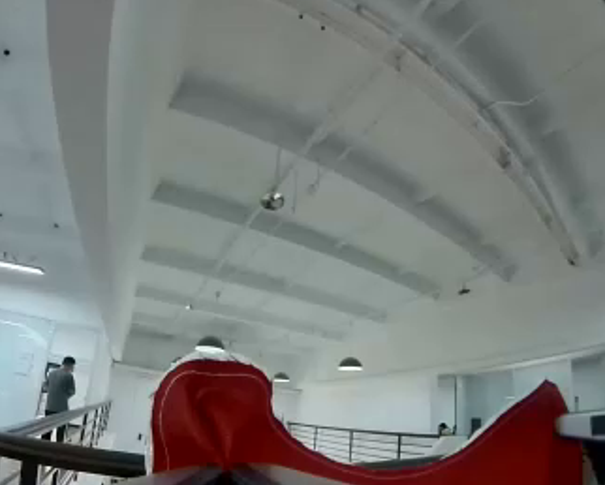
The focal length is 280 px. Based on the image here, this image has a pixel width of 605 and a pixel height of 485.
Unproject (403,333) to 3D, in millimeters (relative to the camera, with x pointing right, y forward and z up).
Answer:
(2239, 6093, -1859)

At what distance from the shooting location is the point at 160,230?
4.08 metres

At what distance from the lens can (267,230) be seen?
160.67 inches

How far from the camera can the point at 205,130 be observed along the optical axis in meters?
2.86

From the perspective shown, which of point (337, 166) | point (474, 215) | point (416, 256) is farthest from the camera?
point (416, 256)

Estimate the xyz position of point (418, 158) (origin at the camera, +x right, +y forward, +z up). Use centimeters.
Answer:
(121.5, 314.0, 89.5)

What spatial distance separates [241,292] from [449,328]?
13.781 ft

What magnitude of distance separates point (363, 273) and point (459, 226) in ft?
6.02

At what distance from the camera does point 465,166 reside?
10.494ft

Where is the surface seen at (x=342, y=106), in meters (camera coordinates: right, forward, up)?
(0.382, 2.596, 1.193)

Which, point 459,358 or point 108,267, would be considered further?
point 459,358

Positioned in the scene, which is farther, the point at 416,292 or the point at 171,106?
the point at 416,292

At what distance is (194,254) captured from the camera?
473.9cm

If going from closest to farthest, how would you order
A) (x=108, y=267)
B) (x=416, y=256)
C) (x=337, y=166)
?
(x=108, y=267) < (x=337, y=166) < (x=416, y=256)

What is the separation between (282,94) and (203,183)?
4.950 feet

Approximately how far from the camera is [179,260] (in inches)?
182.92

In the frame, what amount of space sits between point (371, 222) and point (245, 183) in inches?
70.70

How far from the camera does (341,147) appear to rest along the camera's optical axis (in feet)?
9.95

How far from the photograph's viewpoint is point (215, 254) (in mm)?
4749

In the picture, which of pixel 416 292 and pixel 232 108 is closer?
pixel 232 108

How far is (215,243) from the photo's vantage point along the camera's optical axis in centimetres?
446.4

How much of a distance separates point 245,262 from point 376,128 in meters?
3.05

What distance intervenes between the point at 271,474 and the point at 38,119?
12.501ft
